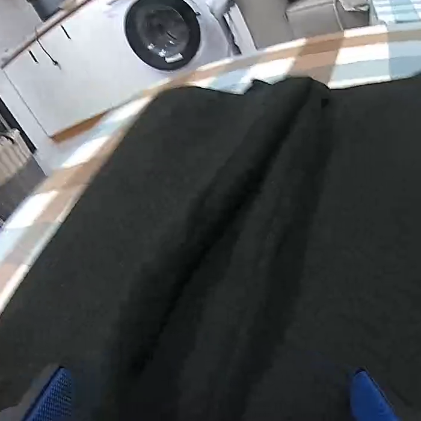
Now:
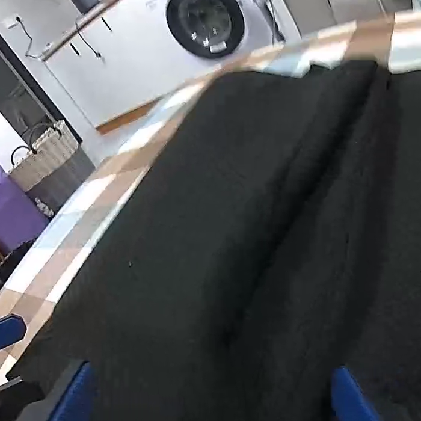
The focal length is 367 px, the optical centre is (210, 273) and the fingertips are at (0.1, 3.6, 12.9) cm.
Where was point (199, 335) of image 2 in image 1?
[117, 356]
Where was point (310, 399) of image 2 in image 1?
out of view
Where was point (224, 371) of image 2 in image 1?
[138, 393]
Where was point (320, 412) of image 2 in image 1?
out of view
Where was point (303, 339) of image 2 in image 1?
[215, 362]
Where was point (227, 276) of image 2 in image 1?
[147, 297]
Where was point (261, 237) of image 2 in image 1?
[180, 259]
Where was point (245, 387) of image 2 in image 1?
[158, 409]
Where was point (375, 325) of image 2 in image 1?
[289, 347]
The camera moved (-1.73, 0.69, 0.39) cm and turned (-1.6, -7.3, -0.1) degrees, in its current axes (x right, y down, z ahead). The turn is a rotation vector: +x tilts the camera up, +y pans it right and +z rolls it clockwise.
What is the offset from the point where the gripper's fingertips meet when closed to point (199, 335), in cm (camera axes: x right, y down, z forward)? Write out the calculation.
In image 1: (117, 356)
Lens distortion: too large to triangulate
Depth by eye ~ 16.3 cm
Right of the camera = (x - centre x) * depth / focal length = (199 - 210) * 16.3 / 367 = -0.5 cm
Down from the camera = (y - centre y) * depth / focal length = (335 - 273) * 16.3 / 367 = 2.8 cm
Offset = (right, down, depth) - fingertips = (-0.5, 2.8, 16.3) - (0.1, 3.6, 12.9) = (-0.6, -0.8, 3.4) cm
Between the fingers? no
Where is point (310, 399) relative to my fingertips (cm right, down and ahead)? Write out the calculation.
In image 1: out of view, so can't triangulate
Depth by eye ~ 12.2 cm
Right of the camera ~ 3.5 cm
Down from the camera ~ 4.5 cm
Offset = (right, down, depth) - fingertips = (3.5, 4.5, 12.2) - (0.1, 3.6, 12.9) = (3.4, 0.9, -0.7) cm
Between the fingers? maybe
